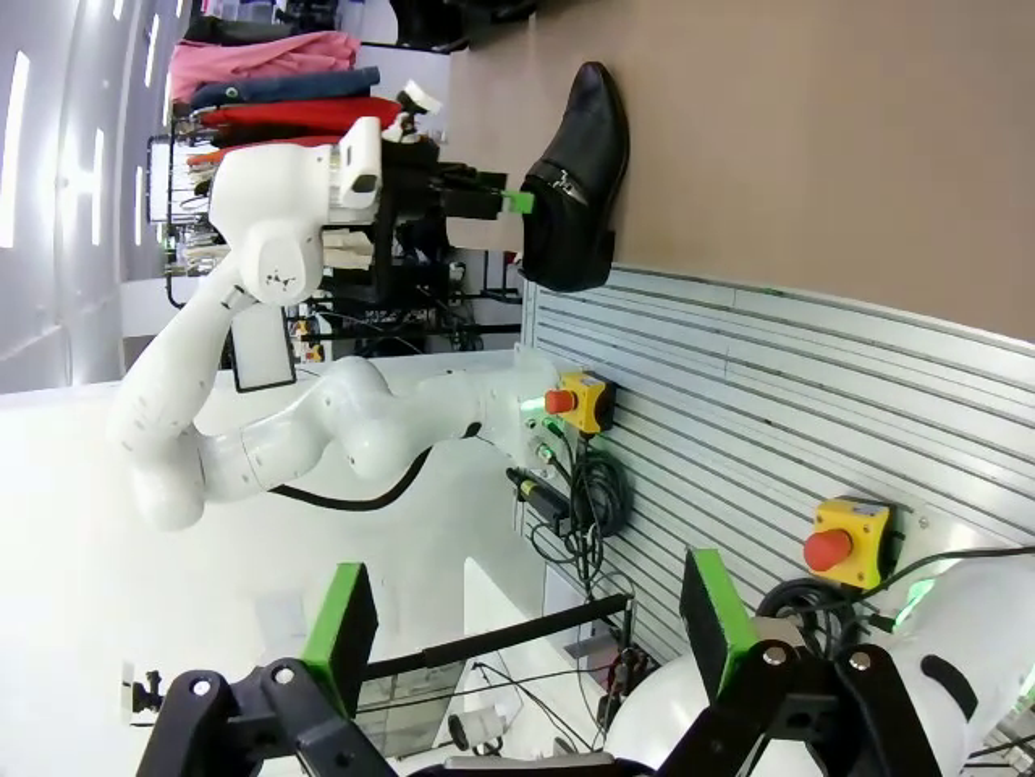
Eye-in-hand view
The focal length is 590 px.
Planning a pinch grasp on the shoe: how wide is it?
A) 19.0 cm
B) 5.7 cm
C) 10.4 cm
C
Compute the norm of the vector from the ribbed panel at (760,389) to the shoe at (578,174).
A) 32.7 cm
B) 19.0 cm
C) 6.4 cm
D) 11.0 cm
A
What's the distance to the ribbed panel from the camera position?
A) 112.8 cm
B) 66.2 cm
B
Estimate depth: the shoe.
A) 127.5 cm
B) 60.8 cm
B
